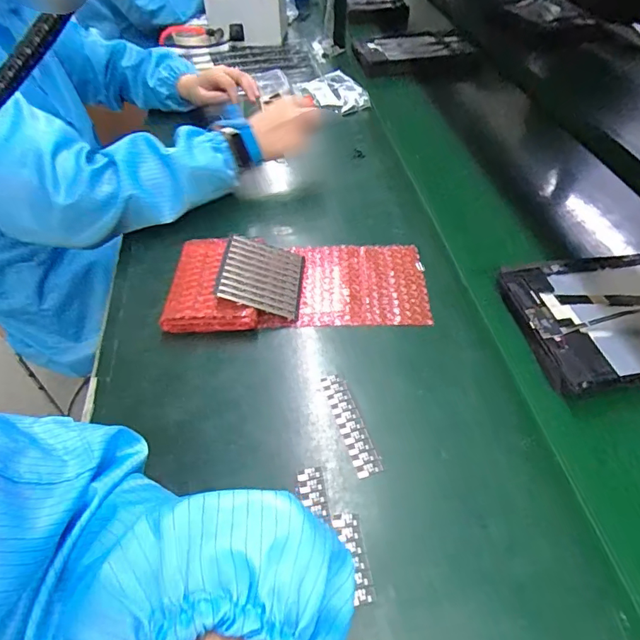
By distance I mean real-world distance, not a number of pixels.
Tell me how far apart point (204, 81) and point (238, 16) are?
1.551ft

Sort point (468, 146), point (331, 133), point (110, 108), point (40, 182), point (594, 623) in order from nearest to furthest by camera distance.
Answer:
point (594, 623) < point (40, 182) < point (331, 133) < point (110, 108) < point (468, 146)

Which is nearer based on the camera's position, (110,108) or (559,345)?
(559,345)

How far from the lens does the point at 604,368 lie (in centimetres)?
39.1

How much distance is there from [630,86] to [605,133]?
0.362ft

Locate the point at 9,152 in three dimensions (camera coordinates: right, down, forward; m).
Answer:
(-0.334, -0.180, 0.492)

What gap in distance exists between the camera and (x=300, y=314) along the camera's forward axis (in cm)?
46.9

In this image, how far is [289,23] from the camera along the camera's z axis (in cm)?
104.7

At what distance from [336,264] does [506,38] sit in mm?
1011

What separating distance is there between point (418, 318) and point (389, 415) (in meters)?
0.11

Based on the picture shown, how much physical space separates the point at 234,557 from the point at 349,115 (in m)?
0.73

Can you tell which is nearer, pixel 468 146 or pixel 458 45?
pixel 458 45

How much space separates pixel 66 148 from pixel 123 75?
31.8 centimetres

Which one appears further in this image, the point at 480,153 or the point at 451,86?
the point at 480,153

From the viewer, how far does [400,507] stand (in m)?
0.34

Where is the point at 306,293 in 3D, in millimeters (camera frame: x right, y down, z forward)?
(-15, -28, 488)

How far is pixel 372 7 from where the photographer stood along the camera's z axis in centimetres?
112.8

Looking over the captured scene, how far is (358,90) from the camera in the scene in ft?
2.54

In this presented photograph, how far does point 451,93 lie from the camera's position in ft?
3.10

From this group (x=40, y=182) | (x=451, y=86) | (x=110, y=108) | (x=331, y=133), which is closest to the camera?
(x=40, y=182)

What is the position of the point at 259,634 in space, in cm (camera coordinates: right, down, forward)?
(-1.7, 9.1, 13.0)

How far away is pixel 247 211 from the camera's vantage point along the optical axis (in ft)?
2.08

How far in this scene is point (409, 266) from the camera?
506 mm
